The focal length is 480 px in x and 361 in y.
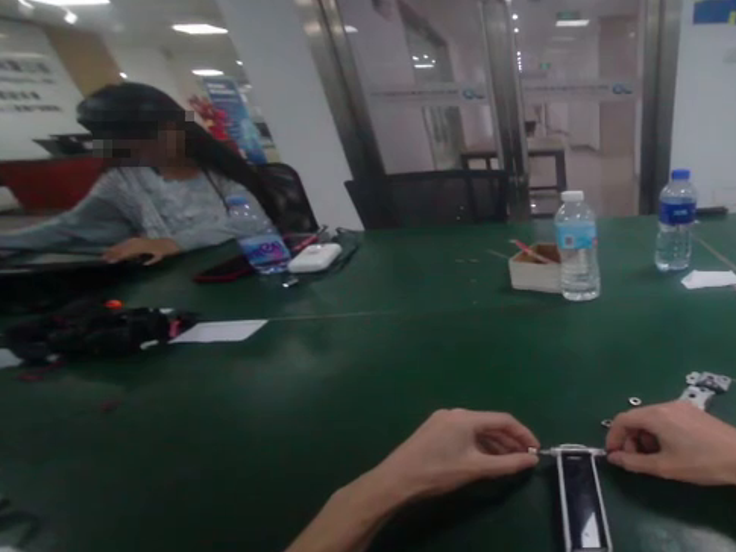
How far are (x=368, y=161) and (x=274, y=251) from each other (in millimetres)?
2041

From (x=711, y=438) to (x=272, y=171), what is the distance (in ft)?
6.34

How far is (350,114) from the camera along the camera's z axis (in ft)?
9.93

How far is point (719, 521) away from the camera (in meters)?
0.25

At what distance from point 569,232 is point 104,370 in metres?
0.67

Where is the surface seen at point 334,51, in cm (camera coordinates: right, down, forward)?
(-11.7, -152.9, 288.0)

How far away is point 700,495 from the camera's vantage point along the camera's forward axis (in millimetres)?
270

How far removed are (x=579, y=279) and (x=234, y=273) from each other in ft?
2.43

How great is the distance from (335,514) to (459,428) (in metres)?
0.10

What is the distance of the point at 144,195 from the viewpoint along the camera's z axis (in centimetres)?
181.2

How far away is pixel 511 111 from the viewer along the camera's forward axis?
270.1 cm

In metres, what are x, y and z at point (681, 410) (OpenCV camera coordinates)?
(0.227, 0.136, 0.304)

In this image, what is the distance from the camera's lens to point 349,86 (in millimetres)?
3013

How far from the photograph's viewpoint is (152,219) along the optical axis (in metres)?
1.80

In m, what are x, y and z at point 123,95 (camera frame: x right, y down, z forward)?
(-0.541, -0.586, 1.589)

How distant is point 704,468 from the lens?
264 millimetres

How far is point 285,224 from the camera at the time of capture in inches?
77.13
